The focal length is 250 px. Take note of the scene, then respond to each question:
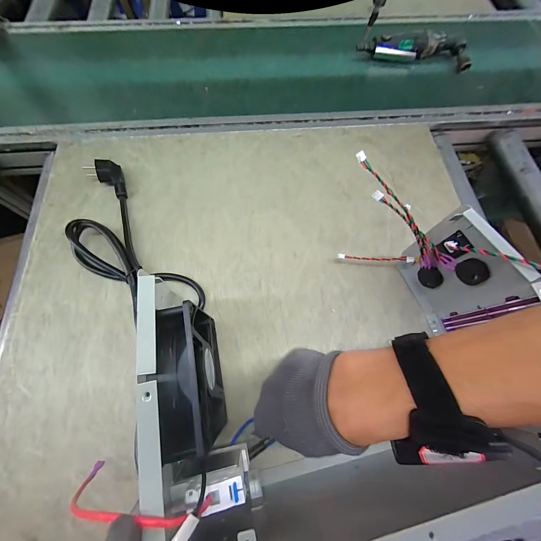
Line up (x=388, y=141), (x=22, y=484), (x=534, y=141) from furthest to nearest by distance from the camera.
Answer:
(x=534, y=141), (x=388, y=141), (x=22, y=484)

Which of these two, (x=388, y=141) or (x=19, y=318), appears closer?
(x=19, y=318)

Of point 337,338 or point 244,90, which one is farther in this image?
point 244,90

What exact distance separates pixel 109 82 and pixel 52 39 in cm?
23.4

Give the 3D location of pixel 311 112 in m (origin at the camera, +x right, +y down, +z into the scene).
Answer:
(0.083, -0.321, 0.498)

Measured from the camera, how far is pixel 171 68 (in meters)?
0.533

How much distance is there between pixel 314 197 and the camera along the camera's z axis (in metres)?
0.418

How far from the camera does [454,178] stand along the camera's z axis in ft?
1.524

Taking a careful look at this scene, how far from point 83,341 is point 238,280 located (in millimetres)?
227

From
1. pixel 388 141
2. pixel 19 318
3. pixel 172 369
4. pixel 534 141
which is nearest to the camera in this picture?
pixel 172 369

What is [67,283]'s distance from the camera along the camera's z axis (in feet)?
1.194

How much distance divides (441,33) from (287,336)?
72.3 cm

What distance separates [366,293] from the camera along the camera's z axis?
361 mm

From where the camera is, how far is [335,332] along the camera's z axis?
34.0 cm

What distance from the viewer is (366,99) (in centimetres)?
51.3

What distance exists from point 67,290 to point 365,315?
1.423 feet

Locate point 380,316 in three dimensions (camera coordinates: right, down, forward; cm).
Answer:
(15.6, 6.5, 34.9)

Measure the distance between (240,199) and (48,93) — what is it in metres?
0.584

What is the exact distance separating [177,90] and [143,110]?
0.273 feet

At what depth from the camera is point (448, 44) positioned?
1.775ft

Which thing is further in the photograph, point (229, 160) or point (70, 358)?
point (229, 160)

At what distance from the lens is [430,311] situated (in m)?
0.353

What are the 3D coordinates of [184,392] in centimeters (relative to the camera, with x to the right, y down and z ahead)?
(-6.7, 9.5, 19.1)
